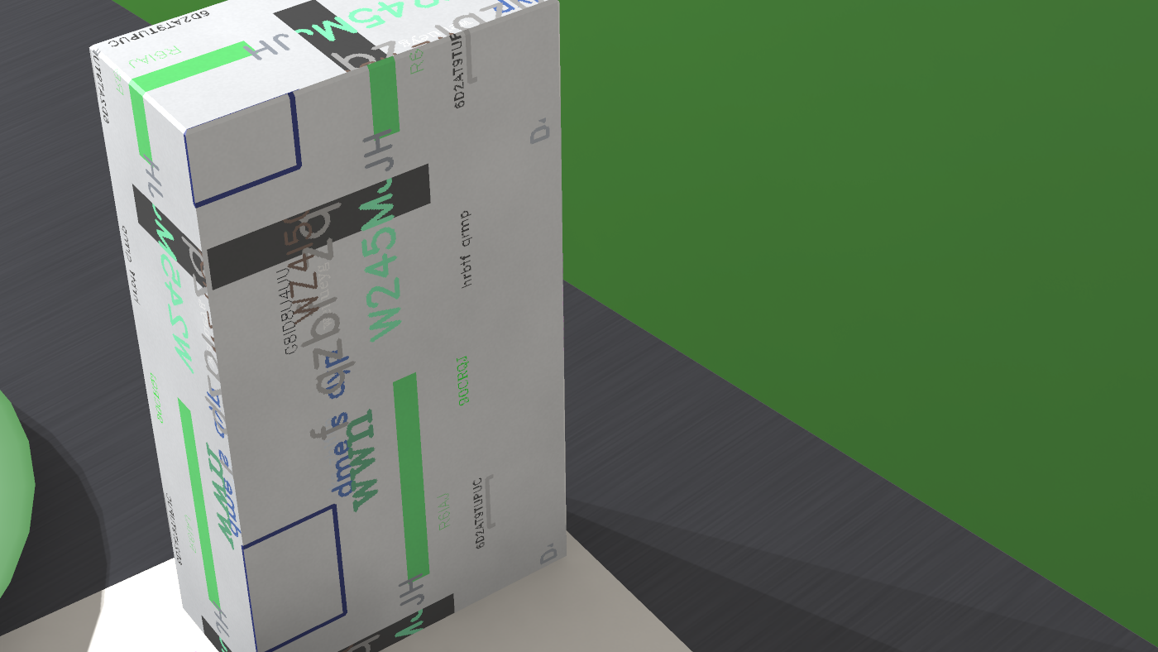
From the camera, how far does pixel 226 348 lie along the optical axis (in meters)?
0.462

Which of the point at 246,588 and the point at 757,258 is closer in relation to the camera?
the point at 246,588

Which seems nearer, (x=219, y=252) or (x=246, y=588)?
(x=219, y=252)

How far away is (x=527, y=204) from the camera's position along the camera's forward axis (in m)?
0.496

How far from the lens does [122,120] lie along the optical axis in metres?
0.455

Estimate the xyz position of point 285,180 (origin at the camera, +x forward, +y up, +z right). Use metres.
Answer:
(0.449, 0.031, -0.062)

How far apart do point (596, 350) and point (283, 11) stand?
20.8 centimetres

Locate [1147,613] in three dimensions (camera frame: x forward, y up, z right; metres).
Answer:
(0.698, -0.094, 0.187)

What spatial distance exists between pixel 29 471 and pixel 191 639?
0.070m

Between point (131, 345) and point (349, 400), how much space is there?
6.98 inches

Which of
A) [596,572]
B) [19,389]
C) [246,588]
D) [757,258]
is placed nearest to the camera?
[246,588]

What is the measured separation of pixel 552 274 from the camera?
0.513 m

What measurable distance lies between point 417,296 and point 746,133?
27.7 cm

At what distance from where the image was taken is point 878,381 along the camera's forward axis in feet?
2.454

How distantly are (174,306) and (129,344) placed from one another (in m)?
0.184

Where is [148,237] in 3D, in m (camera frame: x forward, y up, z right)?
(0.470, 0.020, -0.095)

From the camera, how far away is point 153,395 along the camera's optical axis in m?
0.510

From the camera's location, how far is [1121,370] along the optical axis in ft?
2.166

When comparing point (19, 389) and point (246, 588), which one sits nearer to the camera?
point (246, 588)

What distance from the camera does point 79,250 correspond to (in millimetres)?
689

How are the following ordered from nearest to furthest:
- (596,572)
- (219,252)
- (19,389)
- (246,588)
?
(219,252) → (246,588) → (596,572) → (19,389)

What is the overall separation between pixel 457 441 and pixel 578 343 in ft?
0.430

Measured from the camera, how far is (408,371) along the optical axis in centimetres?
50.0
